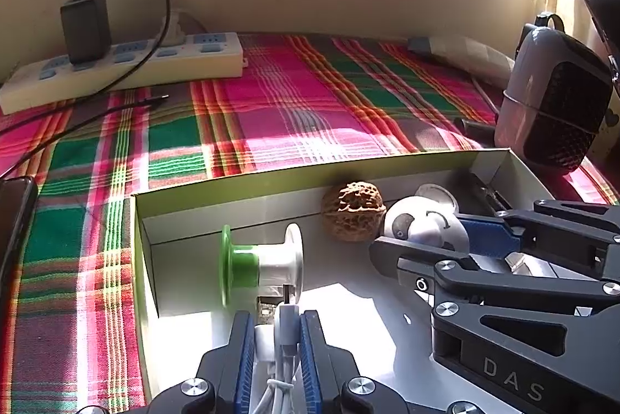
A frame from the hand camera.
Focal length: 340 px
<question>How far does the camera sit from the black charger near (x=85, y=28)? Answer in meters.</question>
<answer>It's 0.234 m away.</answer>
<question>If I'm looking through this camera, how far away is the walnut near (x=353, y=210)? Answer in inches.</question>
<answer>Its depth is about 6.1 in.</answer>
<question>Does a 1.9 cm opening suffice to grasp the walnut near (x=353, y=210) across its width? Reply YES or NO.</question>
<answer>NO</answer>
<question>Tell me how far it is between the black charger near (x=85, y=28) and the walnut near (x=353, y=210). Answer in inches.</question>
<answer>Around 11.3 in.</answer>
